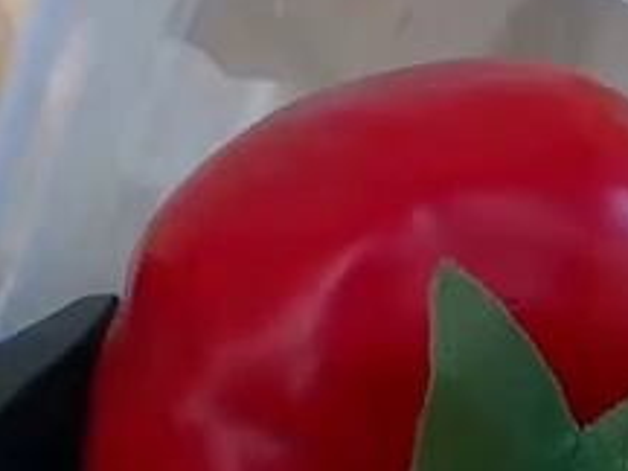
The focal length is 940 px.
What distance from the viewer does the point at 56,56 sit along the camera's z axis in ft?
0.624

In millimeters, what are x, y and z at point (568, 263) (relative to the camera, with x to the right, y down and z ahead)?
(20, 2, 72)

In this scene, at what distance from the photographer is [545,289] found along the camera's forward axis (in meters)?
0.072

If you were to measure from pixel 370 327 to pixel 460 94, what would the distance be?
2.5cm

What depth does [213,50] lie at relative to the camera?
0.188 meters

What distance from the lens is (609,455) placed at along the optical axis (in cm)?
6.6

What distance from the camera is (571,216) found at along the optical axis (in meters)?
0.074

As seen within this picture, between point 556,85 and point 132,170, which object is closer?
point 556,85

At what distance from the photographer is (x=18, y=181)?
0.664 feet

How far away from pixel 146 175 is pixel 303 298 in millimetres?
133

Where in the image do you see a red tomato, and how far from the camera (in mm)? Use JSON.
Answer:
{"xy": [452, 370], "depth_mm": 67}

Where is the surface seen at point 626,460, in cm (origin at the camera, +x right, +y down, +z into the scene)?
(2.2, 1.6, 6.6)

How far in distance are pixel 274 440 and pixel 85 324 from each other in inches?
1.23

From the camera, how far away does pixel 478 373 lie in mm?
66

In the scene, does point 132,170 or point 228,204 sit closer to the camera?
point 228,204

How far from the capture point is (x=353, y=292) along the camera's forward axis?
73mm
